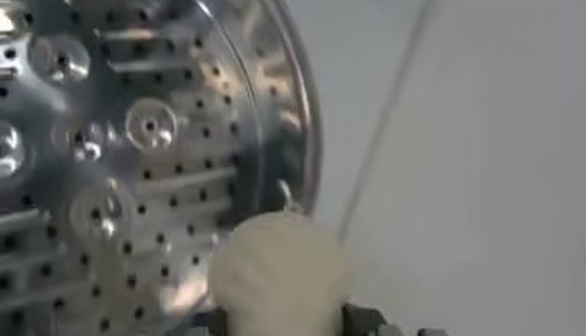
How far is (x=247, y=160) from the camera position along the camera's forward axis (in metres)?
0.395

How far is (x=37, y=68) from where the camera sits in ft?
1.071

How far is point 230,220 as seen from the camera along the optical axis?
383 mm

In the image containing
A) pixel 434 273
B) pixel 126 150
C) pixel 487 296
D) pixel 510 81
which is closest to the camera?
pixel 126 150

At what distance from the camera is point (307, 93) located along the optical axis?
349 mm

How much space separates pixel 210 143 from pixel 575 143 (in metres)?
0.310

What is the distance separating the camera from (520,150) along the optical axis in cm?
49.0

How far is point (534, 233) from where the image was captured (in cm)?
42.9

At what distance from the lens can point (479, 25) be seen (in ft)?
2.126

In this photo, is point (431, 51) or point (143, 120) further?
point (431, 51)

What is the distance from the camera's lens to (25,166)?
0.314 metres

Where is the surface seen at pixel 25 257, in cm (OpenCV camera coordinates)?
(-16.7, 5.6, 30.8)

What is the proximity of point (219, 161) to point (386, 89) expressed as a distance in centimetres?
35.1

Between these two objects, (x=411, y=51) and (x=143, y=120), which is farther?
(x=411, y=51)

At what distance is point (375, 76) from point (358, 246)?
0.227 meters

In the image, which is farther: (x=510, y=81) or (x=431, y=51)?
(x=431, y=51)

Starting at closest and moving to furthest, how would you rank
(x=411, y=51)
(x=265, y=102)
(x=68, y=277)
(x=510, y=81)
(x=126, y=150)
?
(x=68, y=277), (x=126, y=150), (x=265, y=102), (x=510, y=81), (x=411, y=51)

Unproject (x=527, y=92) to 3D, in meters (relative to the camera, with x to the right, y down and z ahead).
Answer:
(0.232, -0.074, 0.526)

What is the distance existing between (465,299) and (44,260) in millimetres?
332

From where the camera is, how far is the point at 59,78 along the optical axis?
333 millimetres

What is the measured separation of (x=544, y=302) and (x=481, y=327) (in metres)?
0.053

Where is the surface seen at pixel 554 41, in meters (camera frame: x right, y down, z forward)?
(0.263, -0.127, 0.541)

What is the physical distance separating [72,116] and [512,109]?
412 mm
